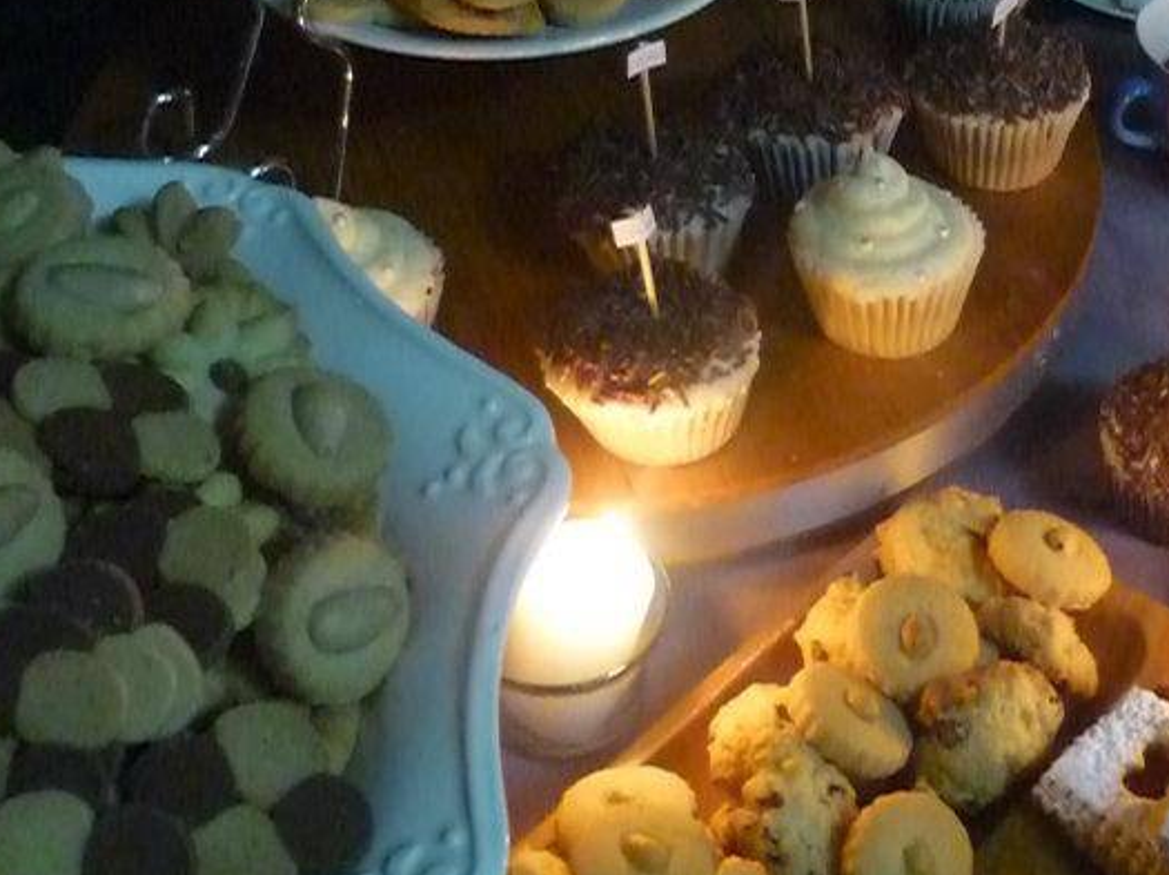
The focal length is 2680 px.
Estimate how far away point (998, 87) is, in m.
0.994
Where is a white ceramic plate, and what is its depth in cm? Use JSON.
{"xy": [573, 38], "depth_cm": 92.8}
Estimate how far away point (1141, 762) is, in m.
0.815
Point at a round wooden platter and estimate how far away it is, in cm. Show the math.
Pixel: (526, 263)
Edges: (134, 50), (1025, 388)
Size in the image = sqrt((1025 - 134)^2 + (388 - 50)^2) = 953 px
True size ≈ 35.1 cm
Distance = focal length * true size / size in the image = 2680 * 35.1 / 953 = 98.7 cm
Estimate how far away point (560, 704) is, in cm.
83.0
